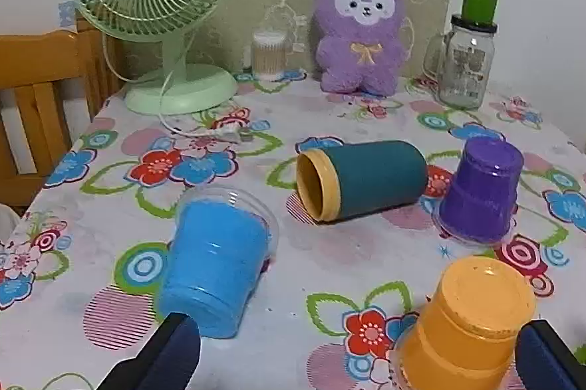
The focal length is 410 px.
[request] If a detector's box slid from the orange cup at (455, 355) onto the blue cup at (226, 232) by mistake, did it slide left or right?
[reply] left
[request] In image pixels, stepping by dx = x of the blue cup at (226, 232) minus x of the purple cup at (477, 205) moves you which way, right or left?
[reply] left
